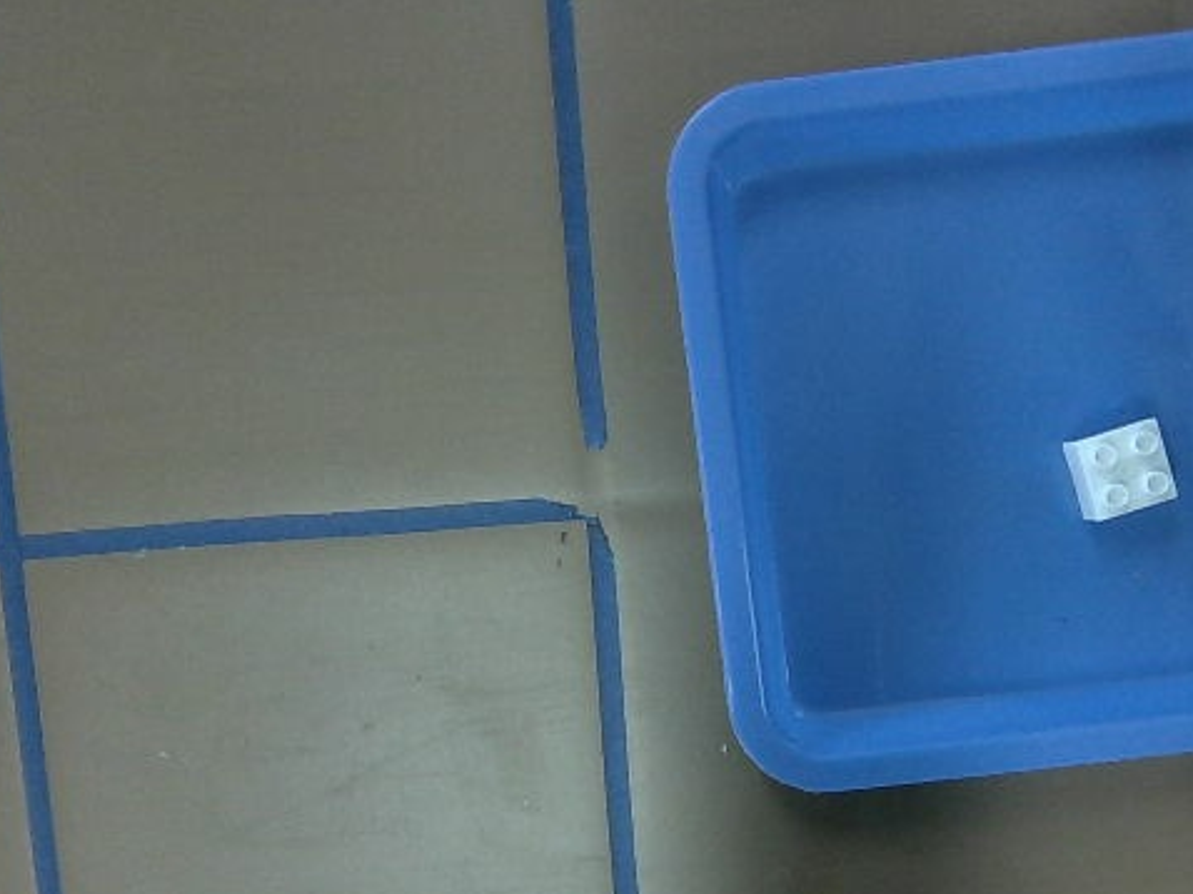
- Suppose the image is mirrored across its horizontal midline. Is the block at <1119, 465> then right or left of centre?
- Right
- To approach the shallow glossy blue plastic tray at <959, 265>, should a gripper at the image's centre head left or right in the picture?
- Right
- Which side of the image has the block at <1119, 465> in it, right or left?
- Right
